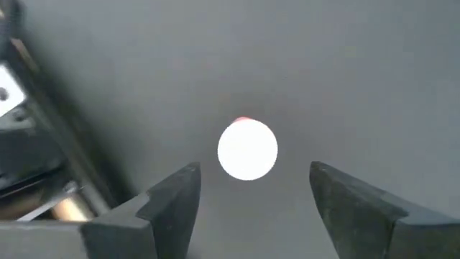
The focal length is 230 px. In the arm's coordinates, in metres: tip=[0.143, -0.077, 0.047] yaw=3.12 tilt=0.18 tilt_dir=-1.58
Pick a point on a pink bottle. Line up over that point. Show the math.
Pink bottle: pixel (248, 148)
Spot straight below the gripper: (253, 172)
Error right in the image ≈ -0.002 m
Error up in the image ≈ 0.013 m
Image right, in the arm's axes = (cos(yaw), sin(yaw)) = (cos(3.12), sin(3.12)) = (-1.000, 0.022)
Image up, in the arm's axes = (-sin(yaw), cos(yaw)) = (-0.022, -1.000)
Move = error right * image right + error up * image up = -0.002 * (-1.000, 0.022) + 0.013 * (-0.022, -1.000) = (0.002, -0.013) m
Target = tip + move = (0.143, -0.077) + (0.002, -0.013) = (0.145, -0.090) m
Distance to move = sqrt(0.002^2 + (-0.013)^2) = 0.013 m
Already lined up (within 0.02 m)? 0.013 < 0.02, so yes
